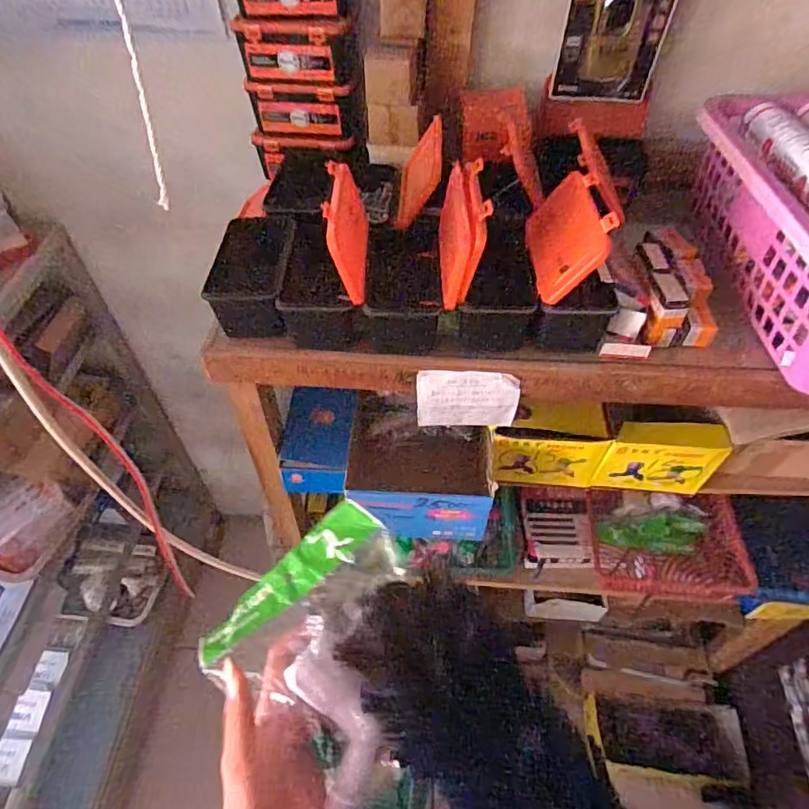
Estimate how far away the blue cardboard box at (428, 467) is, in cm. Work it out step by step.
Edges: (401, 395), (401, 538)
Physical size ≈ 19.7 cm
Size in pixels = 538 - 395 = 143 px
Focal length ≈ 540 px
Distance = focal length * physical size / size in pixels = 540 * 19.7 / 143 = 74.4 cm
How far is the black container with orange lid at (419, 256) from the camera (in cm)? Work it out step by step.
Edges: (456, 161), (421, 354)
Physical size ≈ 20.1 cm
Size in pixels = sqrt((456 - 421)^2 + (354 - 161)^2) = 196 px
Distance = focal length * physical size / size in pixels = 540 * 20.1 / 196 = 55.4 cm
